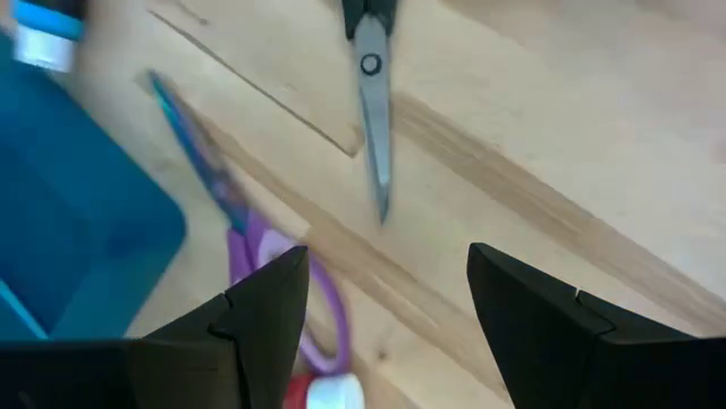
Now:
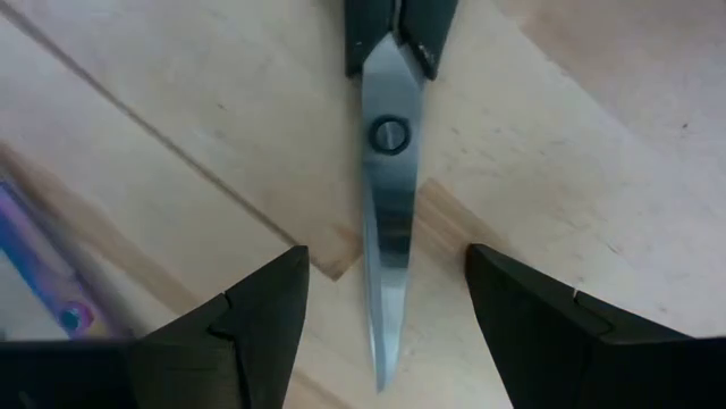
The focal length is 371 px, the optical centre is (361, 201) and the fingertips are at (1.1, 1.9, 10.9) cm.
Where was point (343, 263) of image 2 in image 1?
[356, 147]
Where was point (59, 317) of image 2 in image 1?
[207, 183]
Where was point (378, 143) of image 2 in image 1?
[365, 72]
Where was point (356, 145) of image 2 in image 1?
[356, 78]
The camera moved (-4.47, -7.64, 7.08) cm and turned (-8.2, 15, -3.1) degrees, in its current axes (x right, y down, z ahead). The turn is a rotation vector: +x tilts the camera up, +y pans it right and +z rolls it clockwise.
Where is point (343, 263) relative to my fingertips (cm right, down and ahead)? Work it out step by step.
Same point in image 1: (356, 147)
Lens distortion: small
Without the rotation = (356, 147) rotated by (8.2, -15, 3.1) degrees = (259, 85)
Shift in y = 85 - 263 = -178 px
Pixels from centre = 85 - 201 = -116 px
Depth = (focal length * move down - pixels from centre * move ahead) / shift = (371 * (-7.64) - (-116) * 7.08) / (-178) = (-2834.44 - (-821.28)) / (-178) = -2013.16 / (-178) = 11.3 cm
Right of the camera = (x - centre x) * depth / focal length = (343 - 361) * 11.3 / 371 = -0.5 cm
Down from the camera = (y - centre y) * depth / focal length = (263 - 201) * 11.3 / 371 = 1.9 cm
From the fingertips = (right, down, depth) - fingertips = (-0.5, 1.9, 11.3) - (1.1, 1.9, 10.9) = (-1.6, 0.0, 0.4) cm
Is that point where the fingertips would close? yes
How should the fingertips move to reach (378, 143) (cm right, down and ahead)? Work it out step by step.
Same point in image 1: (365, 72)
Lens distortion: small
Without the rotation = (365, 72) rotated by (8.2, -15, 3.1) degrees = (272, 1)
Shift in y = 1 - 143 = -142 px
Pixels from centre = 1 - 201 = -200 px
Depth = (focal length * move down - pixels from centre * move ahead) / shift = (371 * (-7.64) - (-200) * 7.08) / (-142) = (-2834.44 - (-1416)) / (-142) = -1418.44 / (-142) = 10.0 cm
Right of the camera = (x - centre x) * depth / focal length = (378 - 361) * 10.0 / 371 = 0.5 cm
Down from the camera = (y - centre y) * depth / focal length = (143 - 201) * 10.0 / 371 = -1.6 cm
From the fingertips = (right, down, depth) - fingertips = (0.5, -1.6, 10.0) - (1.1, 1.9, 10.9) = (-0.6, -3.5, -0.9) cm
Is that point where the fingertips would close? no
